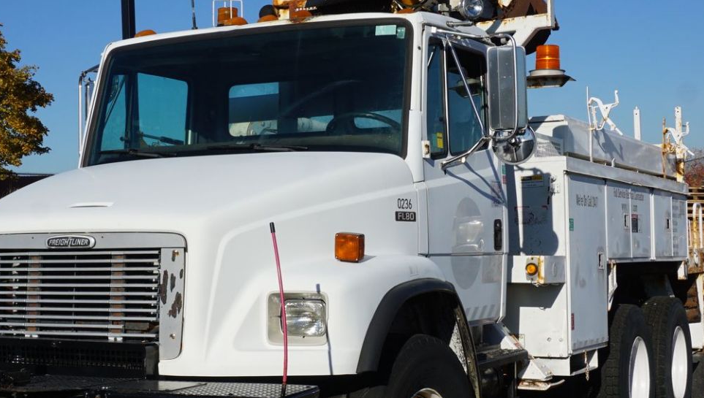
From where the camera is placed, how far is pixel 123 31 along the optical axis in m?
11.4

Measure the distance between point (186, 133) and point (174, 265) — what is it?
65.1 inches

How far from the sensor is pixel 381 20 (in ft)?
20.7

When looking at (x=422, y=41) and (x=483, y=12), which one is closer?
(x=422, y=41)

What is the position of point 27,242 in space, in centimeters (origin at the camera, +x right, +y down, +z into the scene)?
(-145, 19, 529)

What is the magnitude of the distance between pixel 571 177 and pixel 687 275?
3.43 metres

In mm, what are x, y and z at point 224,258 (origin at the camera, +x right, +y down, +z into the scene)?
(-531, 250, 4985)

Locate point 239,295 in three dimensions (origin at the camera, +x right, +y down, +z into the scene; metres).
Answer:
(-0.47, 0.41, 5.02)

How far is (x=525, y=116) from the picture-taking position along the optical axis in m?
6.49

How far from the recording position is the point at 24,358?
5266 mm

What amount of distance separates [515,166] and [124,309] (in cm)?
306

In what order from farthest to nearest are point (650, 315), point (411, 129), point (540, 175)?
point (650, 315) → point (540, 175) → point (411, 129)

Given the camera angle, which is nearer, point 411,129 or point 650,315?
point 411,129

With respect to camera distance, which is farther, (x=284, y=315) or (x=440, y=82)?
(x=440, y=82)

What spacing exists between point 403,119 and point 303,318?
153cm

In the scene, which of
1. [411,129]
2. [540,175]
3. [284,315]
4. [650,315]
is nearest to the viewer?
[284,315]

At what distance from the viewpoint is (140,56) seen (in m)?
6.77

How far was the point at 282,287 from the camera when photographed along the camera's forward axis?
4.81 meters

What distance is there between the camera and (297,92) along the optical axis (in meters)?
6.31

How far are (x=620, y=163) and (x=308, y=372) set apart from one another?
5.02 metres

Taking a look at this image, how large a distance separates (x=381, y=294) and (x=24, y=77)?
1348 inches

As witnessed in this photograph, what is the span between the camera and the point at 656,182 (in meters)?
9.94

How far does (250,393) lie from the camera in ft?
14.9
